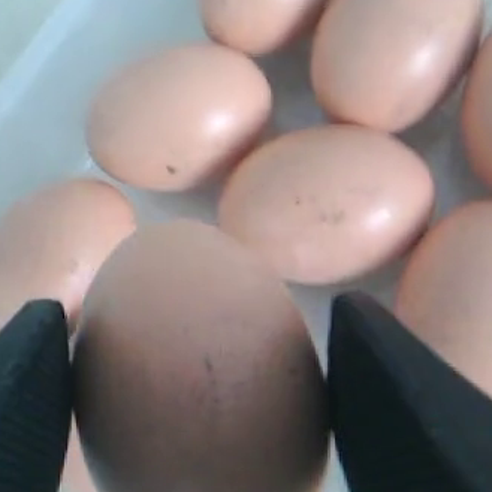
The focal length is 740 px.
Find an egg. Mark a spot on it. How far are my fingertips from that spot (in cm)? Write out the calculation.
Where the fingertips would meet: pixel (197, 353), depth ≈ 12.0 cm
Egg: pixel (201, 388), depth ≈ 9.6 cm
Forward = object depth - fingertip depth = 9.6 - 12.0 = -2.4 cm
Right of the fingertips ≈ 0.0 cm
Down from the fingertips ≈ -0.2 cm
Straight-line distance = √(forward² + right² + down²) = √((-2.4)² + 0.0² + (-0.2)²) = 2.4 cm
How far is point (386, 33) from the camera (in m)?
0.19
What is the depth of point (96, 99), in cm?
21.0
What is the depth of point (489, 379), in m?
0.17
